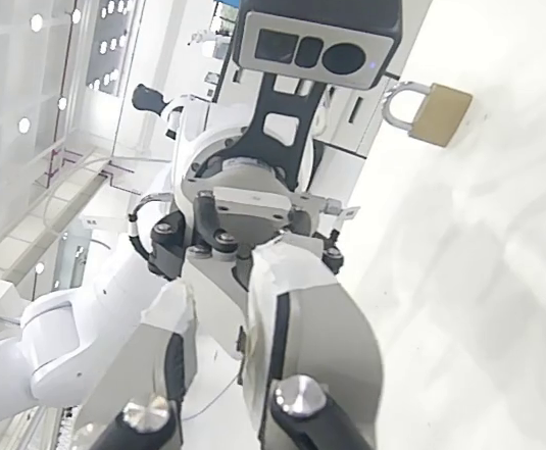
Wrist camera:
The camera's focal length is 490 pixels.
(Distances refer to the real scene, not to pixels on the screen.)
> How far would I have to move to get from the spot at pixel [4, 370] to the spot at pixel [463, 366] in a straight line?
around 39 centimeters
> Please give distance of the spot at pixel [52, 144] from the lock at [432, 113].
around 672 centimeters
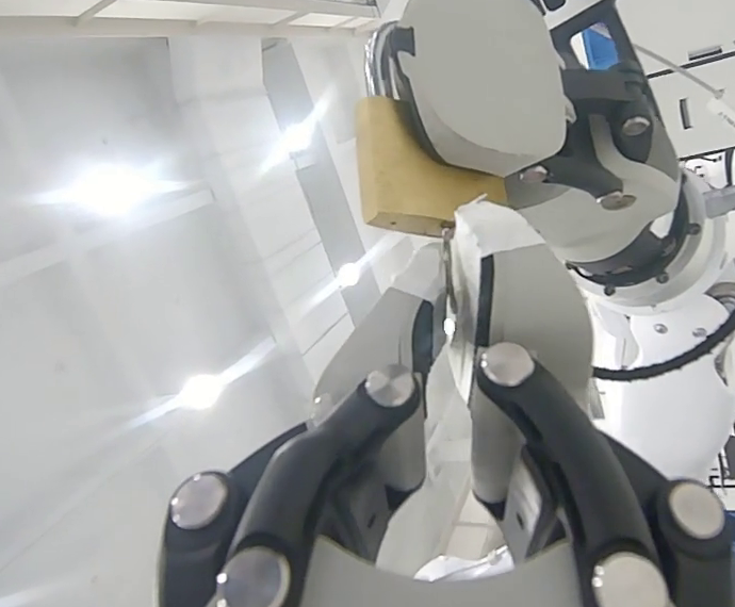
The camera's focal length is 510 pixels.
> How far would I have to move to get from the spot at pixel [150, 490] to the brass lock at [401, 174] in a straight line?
around 400 centimeters
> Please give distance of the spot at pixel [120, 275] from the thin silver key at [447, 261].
around 386 centimeters
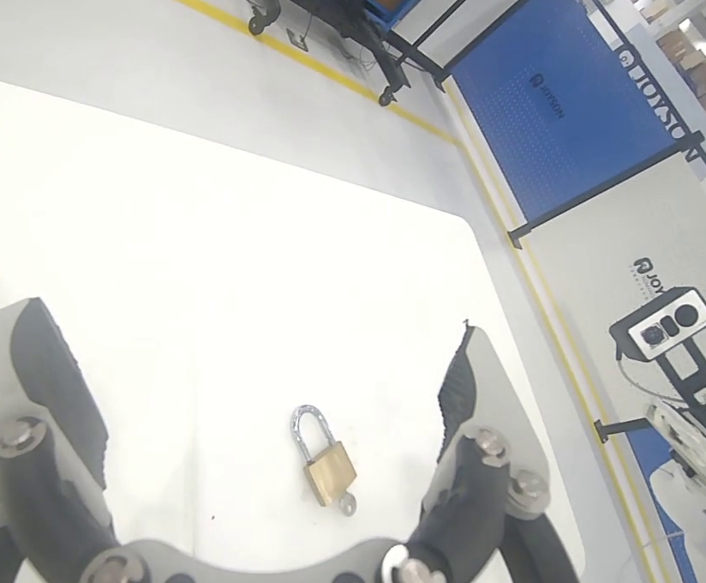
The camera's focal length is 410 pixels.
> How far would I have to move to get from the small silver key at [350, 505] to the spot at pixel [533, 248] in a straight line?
around 313 centimeters
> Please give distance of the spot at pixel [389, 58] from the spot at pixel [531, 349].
around 195 centimeters
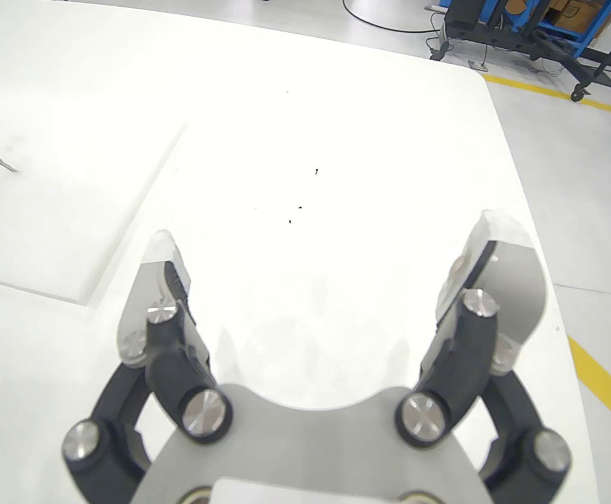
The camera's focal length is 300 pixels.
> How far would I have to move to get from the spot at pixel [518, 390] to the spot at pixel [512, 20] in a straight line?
around 298 centimeters
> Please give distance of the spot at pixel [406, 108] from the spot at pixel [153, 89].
around 30 centimeters
